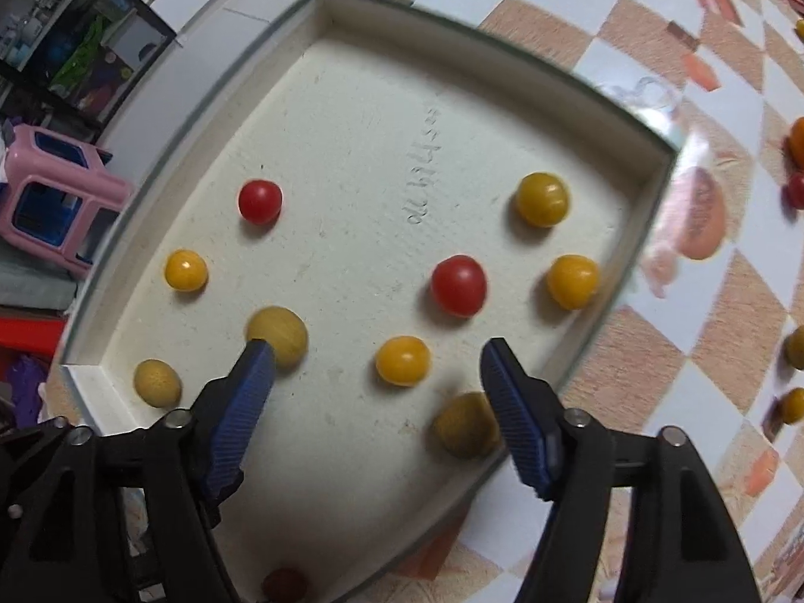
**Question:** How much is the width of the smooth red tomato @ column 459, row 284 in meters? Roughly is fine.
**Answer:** That'd be about 0.02 m.

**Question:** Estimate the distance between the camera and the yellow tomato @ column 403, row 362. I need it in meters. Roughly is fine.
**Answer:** It's about 0.14 m away.

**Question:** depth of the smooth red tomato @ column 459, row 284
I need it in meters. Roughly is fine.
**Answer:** Maybe 0.13 m.

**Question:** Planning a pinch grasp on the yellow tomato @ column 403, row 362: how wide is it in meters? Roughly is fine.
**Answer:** Just about 0.02 m.

